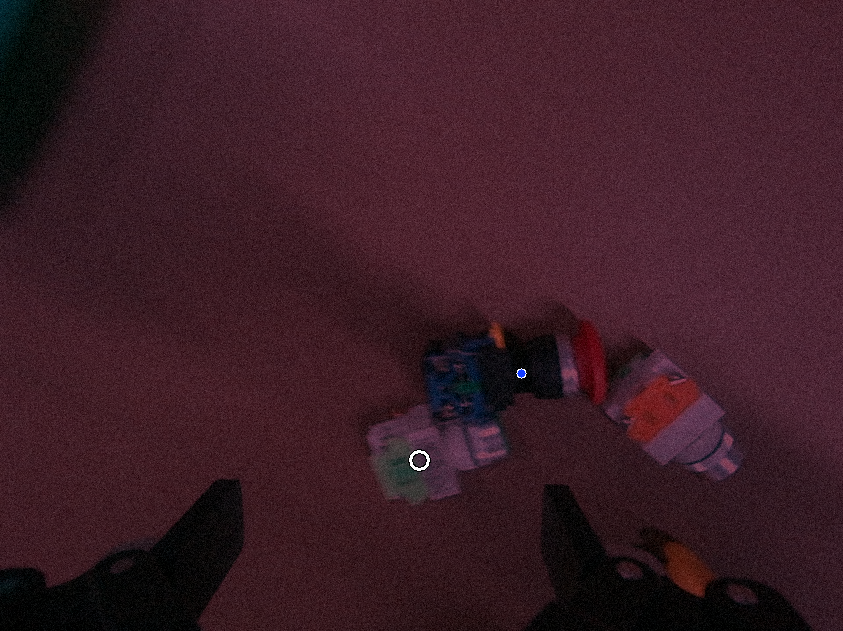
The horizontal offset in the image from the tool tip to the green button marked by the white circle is 0.3 in right.
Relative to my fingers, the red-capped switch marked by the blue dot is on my right.
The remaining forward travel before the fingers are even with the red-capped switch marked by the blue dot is 2.4 in.
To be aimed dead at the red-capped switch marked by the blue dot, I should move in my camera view up.
